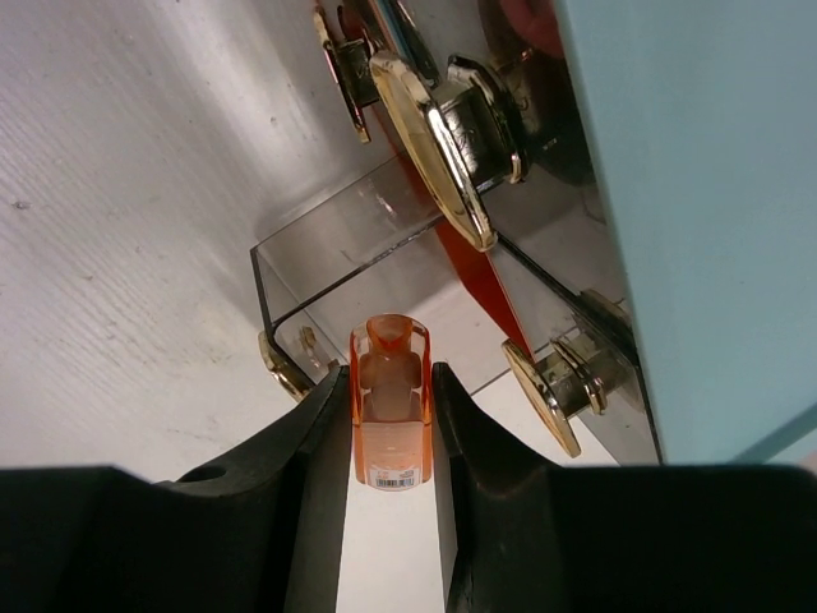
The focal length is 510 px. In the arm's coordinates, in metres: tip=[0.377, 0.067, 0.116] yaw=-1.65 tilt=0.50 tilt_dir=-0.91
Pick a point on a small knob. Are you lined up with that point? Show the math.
Small knob: pixel (571, 379)
Going straight down, the gripper lands at: (393, 375)
Error right in the picture ≈ 0.039 m
Error up in the picture ≈ 0.008 m
Picture right, in the arm's axes = (cos(yaw), sin(yaw)) = (cos(-1.65), sin(-1.65)) = (-0.079, -0.997)
Picture up, in the arm's axes = (-sin(yaw), cos(yaw)) = (0.997, -0.079)
Move = error right · picture right + error up · picture up = 0.039 · (-0.079, -0.997) + 0.008 · (0.997, -0.079) = (0.005, -0.040) m
Goal = tip + move = (0.377, 0.067) + (0.005, -0.040) = (0.382, 0.027) m
Length of the move = √(0.005² + (-0.040)²) = 0.040 m
Lined up (within 0.02 m)? 0.040 ≥ 0.02, so no
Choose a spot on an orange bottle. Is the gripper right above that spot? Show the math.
Orange bottle: pixel (389, 350)
Going straight down, the gripper lands at: (393, 375)
Error right in the picture ≈ -0.003 m
Error up in the picture ≈ 0.015 m
Picture right, in the arm's axes = (cos(yaw), sin(yaw)) = (cos(-1.65), sin(-1.65)) = (-0.079, -0.997)
Picture up, in the arm's axes = (-sin(yaw), cos(yaw)) = (0.997, -0.079)
Move = error right · picture right + error up · picture up = -0.003 · (-0.079, -0.997) + 0.015 · (0.997, -0.079) = (0.015, 0.002) m
Goal = tip + move = (0.377, 0.067) + (0.015, 0.002) = (0.392, 0.069) m
Length of the move = √(0.015² + 0.002²) = 0.015 m
Lined up (within 0.02 m)? 0.015 < 0.02, so yes
